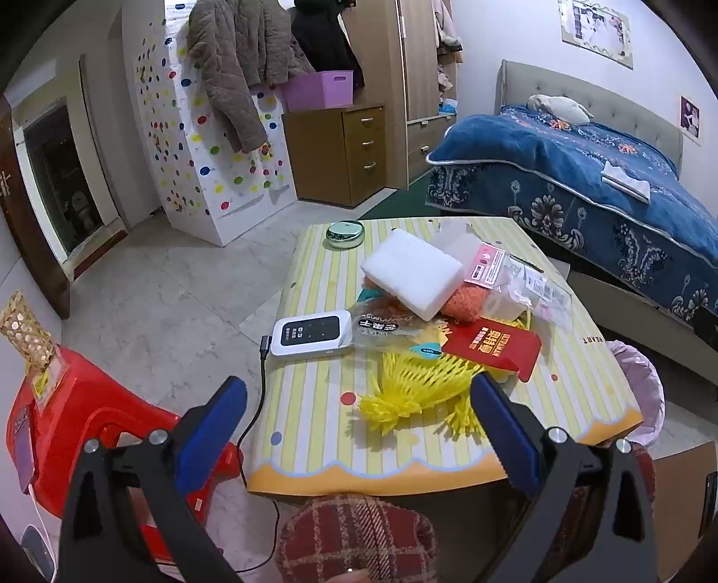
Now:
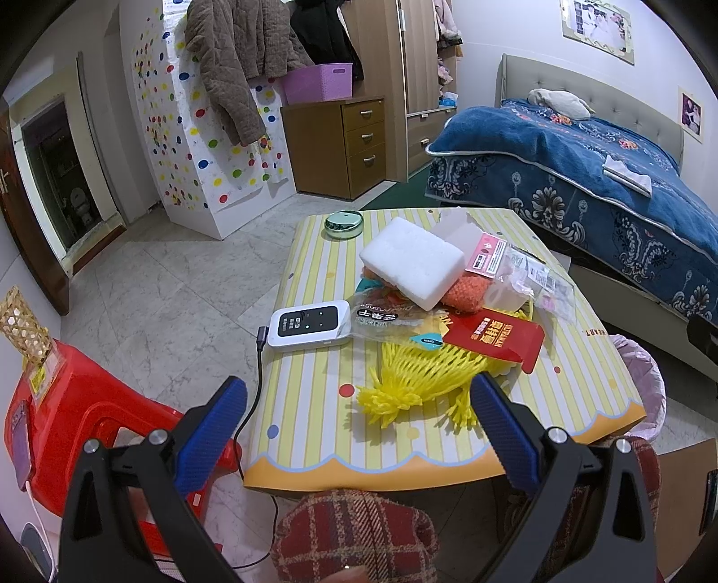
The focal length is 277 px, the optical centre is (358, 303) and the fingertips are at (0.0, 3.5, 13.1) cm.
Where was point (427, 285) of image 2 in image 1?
[427, 296]
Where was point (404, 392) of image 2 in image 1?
[404, 400]
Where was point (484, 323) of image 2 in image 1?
[482, 333]
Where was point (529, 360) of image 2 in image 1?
[526, 368]
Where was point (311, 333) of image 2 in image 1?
[313, 342]
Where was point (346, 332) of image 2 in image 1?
[348, 341]
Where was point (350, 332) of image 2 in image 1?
[351, 341]
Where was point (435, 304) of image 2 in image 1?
[435, 314]
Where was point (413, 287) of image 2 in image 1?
[412, 298]
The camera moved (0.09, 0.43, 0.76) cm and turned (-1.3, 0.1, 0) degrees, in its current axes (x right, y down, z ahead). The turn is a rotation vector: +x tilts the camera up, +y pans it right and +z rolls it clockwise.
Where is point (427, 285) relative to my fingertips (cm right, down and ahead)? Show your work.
Match in image 1: (427, 296)
Lens distortion: small
With the camera's turn undone = (427, 296) rotated by (1.3, -0.1, 0) degrees = (427, 290)
Shift in y = 290 − 285 = 5 px, too small to triangulate
Depth by eye ≈ 26.0 cm
Right of the camera ≈ 6.7 cm
Down from the camera ≈ -1.6 cm
From the fingertips = (right, down, depth) − fingertips = (6.7, -1.6, 26.0) − (0.0, 3.5, 13.1) = (6.7, -5.1, 12.9) cm
Between the fingers? no
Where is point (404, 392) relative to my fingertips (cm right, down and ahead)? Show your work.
Match in image 1: (404, 400)
Lens distortion: small
With the camera's turn undone = (404, 400) rotated by (1.3, -0.1, 0) degrees = (403, 393)
Shift in x = 403 − 404 = -1 px, too small to triangulate
Depth by eye ≈ 21.1 cm
Right of the camera ≈ 3.7 cm
Down from the camera ≈ 7.2 cm
From the fingertips = (right, down, depth) − fingertips = (3.7, 7.2, 21.1) − (0.0, 3.5, 13.1) = (3.7, 3.7, 8.0) cm
Between the fingers? no
